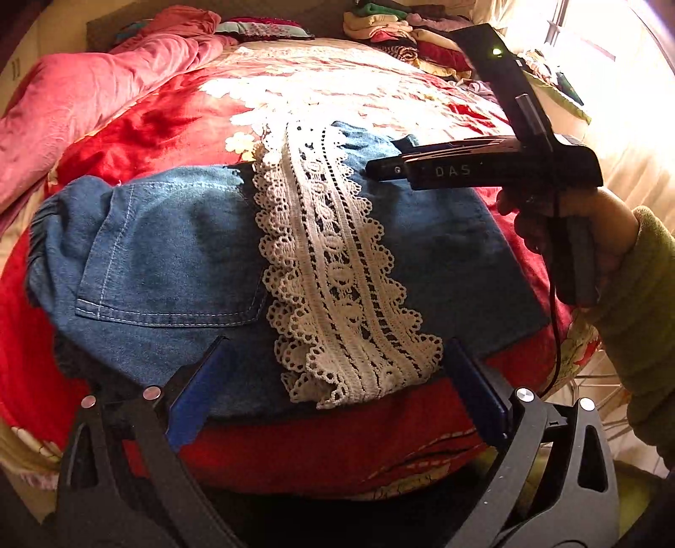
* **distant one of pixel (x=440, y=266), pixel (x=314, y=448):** pixel (x=440, y=266)
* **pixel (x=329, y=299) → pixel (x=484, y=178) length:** 10 cm
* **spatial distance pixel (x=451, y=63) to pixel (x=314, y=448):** 204 cm
